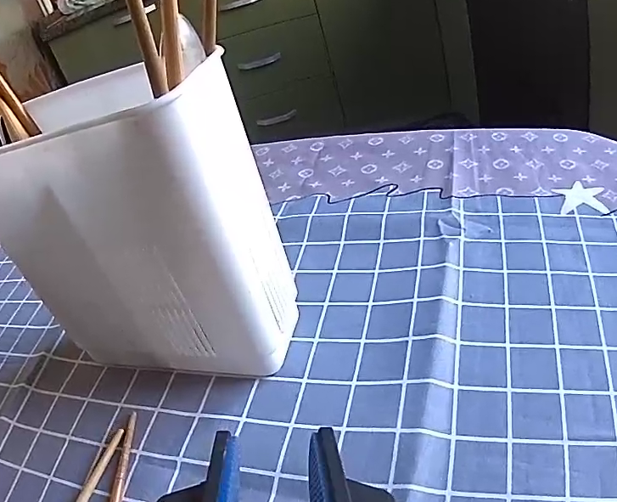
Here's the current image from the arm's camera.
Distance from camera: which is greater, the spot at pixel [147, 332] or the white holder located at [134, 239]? the spot at pixel [147, 332]
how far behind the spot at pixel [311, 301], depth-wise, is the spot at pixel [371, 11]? 1317 millimetres
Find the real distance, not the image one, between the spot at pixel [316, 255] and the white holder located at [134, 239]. 148 millimetres
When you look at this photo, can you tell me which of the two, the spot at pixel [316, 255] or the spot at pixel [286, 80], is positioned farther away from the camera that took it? the spot at pixel [286, 80]
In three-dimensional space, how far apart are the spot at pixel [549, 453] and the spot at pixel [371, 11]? 1686 millimetres
